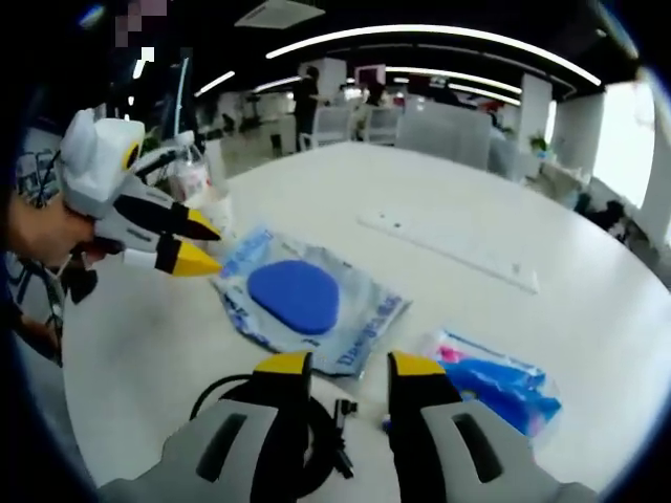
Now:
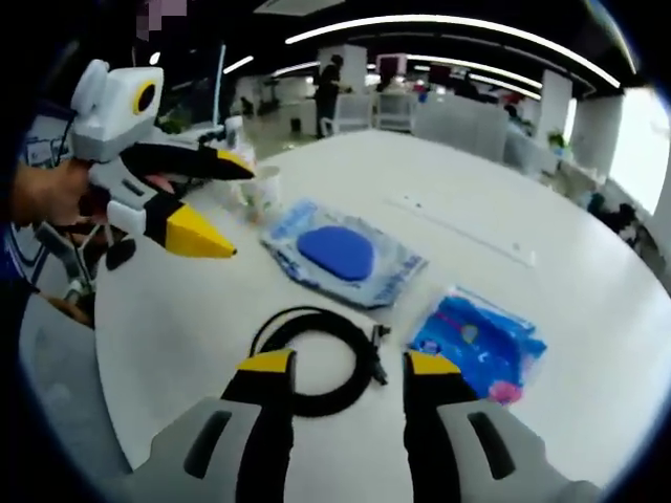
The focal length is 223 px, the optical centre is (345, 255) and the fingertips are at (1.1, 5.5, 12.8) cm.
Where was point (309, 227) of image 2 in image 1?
[263, 262]
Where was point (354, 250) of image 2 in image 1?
[314, 293]
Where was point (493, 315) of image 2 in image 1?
[494, 370]
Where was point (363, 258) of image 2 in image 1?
[324, 303]
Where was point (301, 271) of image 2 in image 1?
[249, 322]
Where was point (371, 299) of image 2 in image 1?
[333, 363]
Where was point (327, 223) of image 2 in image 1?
[284, 257]
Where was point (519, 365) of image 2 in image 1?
[527, 427]
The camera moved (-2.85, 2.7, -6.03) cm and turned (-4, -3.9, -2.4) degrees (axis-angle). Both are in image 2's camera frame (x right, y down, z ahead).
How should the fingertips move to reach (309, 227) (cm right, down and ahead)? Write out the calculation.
Same point in image 1: (263, 262)
Lens distortion: too large to triangulate
Depth by eye ~ 32.4 cm
Right of the camera = (x - centre x) * depth / focal length = (309 - 345) * 32.4 / 223 = -5.2 cm
Down from the camera = (y - centre y) * depth / focal length = (227 - 255) * 32.4 / 223 = -4.1 cm
Offset = (right, down, depth) - fingertips = (-5.2, -4.1, 32.4) - (1.1, 5.5, 12.8) = (-6.3, -9.6, 19.6) cm
If I closed now, would that point be between the fingertips? no
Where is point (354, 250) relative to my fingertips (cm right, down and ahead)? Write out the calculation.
Same point in image 1: (314, 293)
Lens distortion: small
Without the rotation = (314, 293) rotated by (4, 3.9, 2.4) degrees = (328, 276)
Shift in x = 328 - 354 = -26 px
Pixels from centre = 328 - 345 = -17 px
Depth = (focal length * move right - pixels from centre * move ahead) / shift = (223 * (-2.85) - (-17) * (-6.03)) / (-26) = (-635.55 - 102.51) / (-26) = -738.06 / (-26) = 28.4 cm
Right of the camera = (x - centre x) * depth / focal length = (354 - 345) * 28.4 / 223 = 1.1 cm
Down from the camera = (y - centre y) * depth / focal length = (250 - 255) * 28.4 / 223 = -0.6 cm
Offset = (right, down, depth) - fingertips = (1.1, -0.6, 28.4) - (1.1, 5.5, 12.8) = (0.0, -6.1, 15.6) cm
If I closed now, would that point be between the fingertips? no
